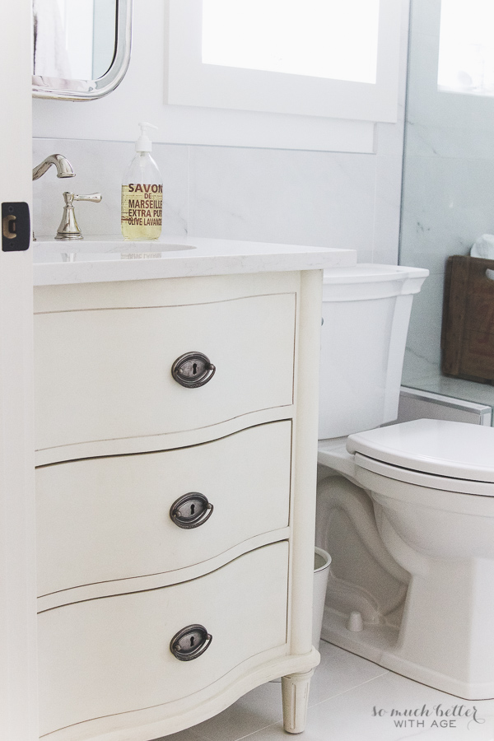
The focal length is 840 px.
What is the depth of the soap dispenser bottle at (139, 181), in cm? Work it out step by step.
Endpoints: (141, 122), (141, 240)
Real size ≈ 19.8 cm
Size in pixels = 240 - 122 = 118 px
Distance = focal length · real size / size in pixels = 840 · 19.8 / 118 = 140.9 cm
